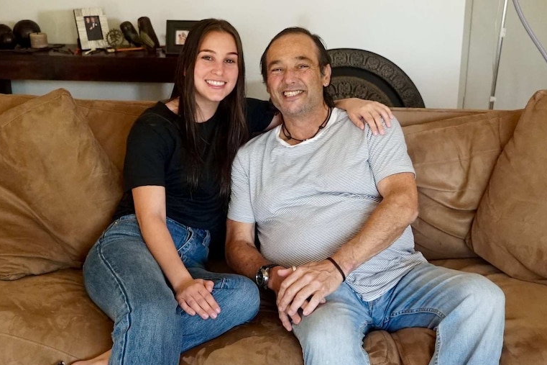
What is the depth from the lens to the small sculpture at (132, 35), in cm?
317.2
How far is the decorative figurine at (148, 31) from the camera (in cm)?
317.0
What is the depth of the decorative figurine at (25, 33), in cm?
316.6
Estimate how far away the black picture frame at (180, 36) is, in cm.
314.8
